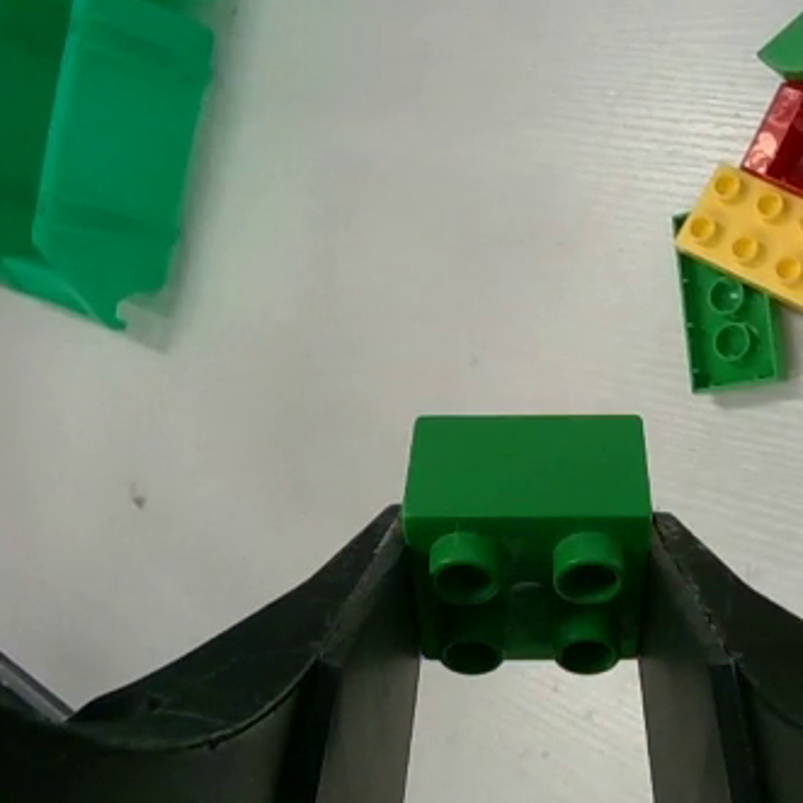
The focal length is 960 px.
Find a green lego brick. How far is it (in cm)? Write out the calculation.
Pixel: (527, 522)
Endpoints: (408, 544), (648, 544)
Apparent span = 648 - 408 = 240 px
Real span: about 3.2 cm
Distance from the camera = focal length * real span / apparent span = 960 * 3.2 / 240 = 12.8 cm
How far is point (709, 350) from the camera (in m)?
0.331
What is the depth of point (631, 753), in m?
0.346
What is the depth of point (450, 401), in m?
0.406
